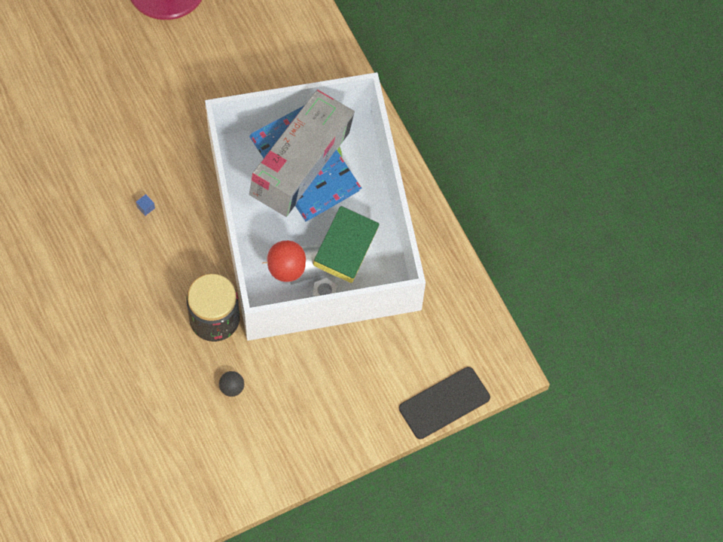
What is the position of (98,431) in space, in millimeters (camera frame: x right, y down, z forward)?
(-434, 265, 3069)

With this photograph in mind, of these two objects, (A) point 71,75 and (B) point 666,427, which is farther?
(B) point 666,427

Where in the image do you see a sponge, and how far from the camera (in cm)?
[346, 244], 312.6 cm

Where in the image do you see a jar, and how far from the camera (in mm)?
[213, 308], 3046 mm

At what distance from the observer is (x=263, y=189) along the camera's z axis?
3.083 m

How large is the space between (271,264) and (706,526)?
1.363m

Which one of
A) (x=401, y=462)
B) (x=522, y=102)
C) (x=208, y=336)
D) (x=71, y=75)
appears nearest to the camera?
(x=208, y=336)

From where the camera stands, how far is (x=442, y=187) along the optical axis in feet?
13.936

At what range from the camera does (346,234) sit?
3133 mm

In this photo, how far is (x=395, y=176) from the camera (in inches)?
123.39

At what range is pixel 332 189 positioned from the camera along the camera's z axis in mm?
3154

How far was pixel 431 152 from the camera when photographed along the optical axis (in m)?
4.283

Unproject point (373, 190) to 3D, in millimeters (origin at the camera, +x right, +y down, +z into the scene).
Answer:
(20, -141, 3253)

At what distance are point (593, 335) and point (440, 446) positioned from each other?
0.429m

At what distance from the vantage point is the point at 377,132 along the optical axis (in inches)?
129.06

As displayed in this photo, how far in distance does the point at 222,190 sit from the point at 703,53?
169.9 centimetres

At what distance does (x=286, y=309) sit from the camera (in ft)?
9.998

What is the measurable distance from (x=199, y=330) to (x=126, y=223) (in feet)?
0.840
